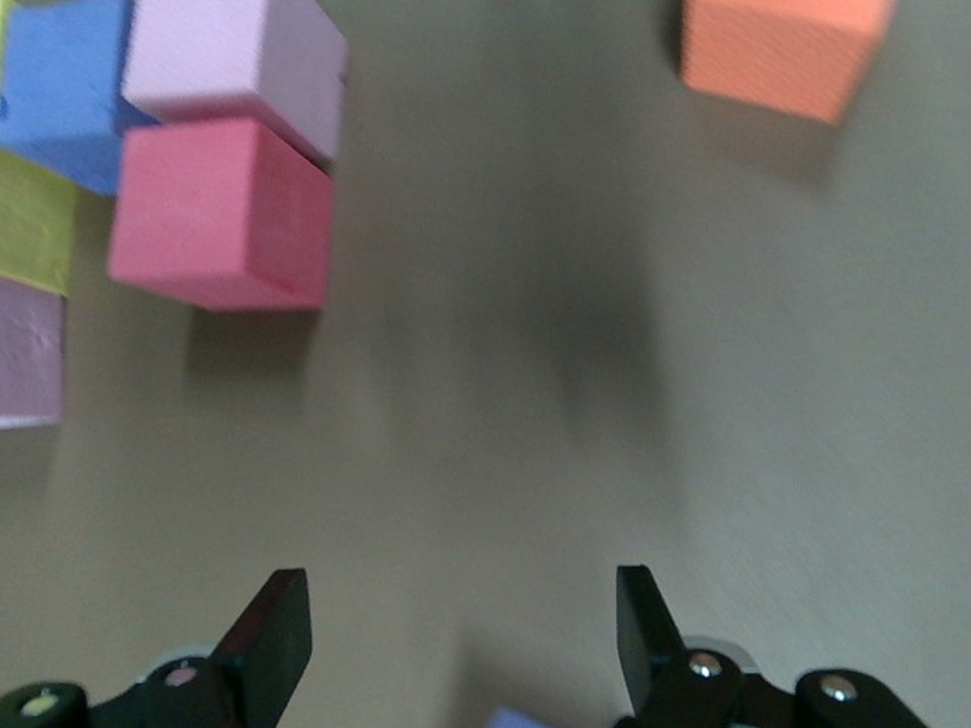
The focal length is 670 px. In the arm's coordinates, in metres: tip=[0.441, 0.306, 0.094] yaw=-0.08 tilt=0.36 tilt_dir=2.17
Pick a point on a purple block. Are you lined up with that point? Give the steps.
Purple block: pixel (7, 322)
Spot straight below the gripper: (536, 540)
Offset right in the picture ≈ -0.228 m
Offset up in the picture ≈ 0.094 m
Picture right, in the arm's axes = (cos(yaw), sin(yaw)) = (cos(-0.08), sin(-0.08)) = (0.997, -0.080)
Picture up, in the arm's axes = (-sin(yaw), cos(yaw)) = (0.080, 0.997)
Move = offset right × picture right + offset up × picture up = -0.228 × (0.997, -0.080) + 0.094 × (0.080, 0.997) = (-0.220, 0.112) m
New position = tip + move = (0.441, 0.306) + (-0.220, 0.112) = (0.221, 0.418) m
Length of the move = √((-0.220)² + 0.112²) = 0.247 m
Lined up (within 0.02 m)? 0.247 ≥ 0.02, so no
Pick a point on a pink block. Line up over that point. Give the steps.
Pink block: pixel (224, 214)
Spot straight below the gripper: (536, 540)
Offset right in the picture ≈ -0.101 m
Offset up in the picture ≈ 0.120 m
Picture right, in the arm's axes = (cos(yaw), sin(yaw)) = (cos(-0.08), sin(-0.08)) = (0.997, -0.080)
Picture up, in the arm's axes = (-sin(yaw), cos(yaw)) = (0.080, 0.997)
Move = offset right × picture right + offset up × picture up = -0.101 × (0.997, -0.080) + 0.120 × (0.080, 0.997) = (-0.091, 0.128) m
New position = tip + move = (0.441, 0.306) + (-0.091, 0.128) = (0.350, 0.434) m
Length of the move = √((-0.091)² + 0.128²) = 0.157 m
Already lined up (within 0.02 m)? 0.157 ≥ 0.02, so no
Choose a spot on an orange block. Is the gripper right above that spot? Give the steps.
Orange block: pixel (787, 9)
Spot straight below the gripper: (536, 540)
Offset right in the picture ≈ 0.096 m
Offset up in the picture ≈ 0.170 m
Picture right, in the arm's axes = (cos(yaw), sin(yaw)) = (cos(-0.08), sin(-0.08)) = (0.997, -0.080)
Picture up, in the arm's axes = (-sin(yaw), cos(yaw)) = (0.080, 0.997)
Move = offset right × picture right + offset up × picture up = 0.096 × (0.997, -0.080) + 0.170 × (0.080, 0.997) = (0.109, 0.162) m
New position = tip + move = (0.441, 0.306) + (0.109, 0.162) = (0.550, 0.468) m
Length of the move = √(0.109² + 0.162²) = 0.195 m
Lined up (within 0.02 m)? 0.195 ≥ 0.02, so no
